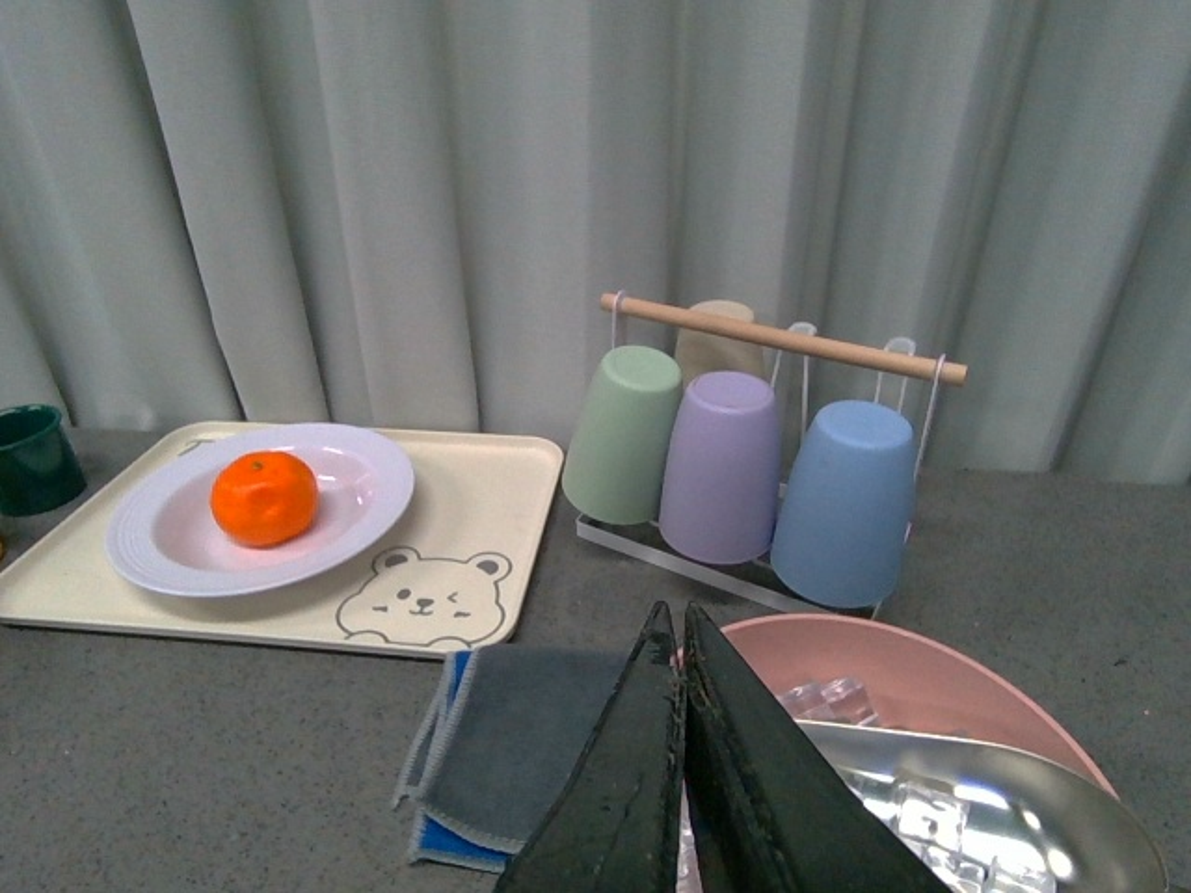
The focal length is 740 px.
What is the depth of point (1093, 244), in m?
0.574
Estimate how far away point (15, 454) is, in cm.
59.3
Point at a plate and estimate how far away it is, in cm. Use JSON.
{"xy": [168, 547], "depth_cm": 53.8}
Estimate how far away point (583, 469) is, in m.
0.510
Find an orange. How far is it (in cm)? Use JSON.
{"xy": [267, 493], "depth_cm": 54.4}
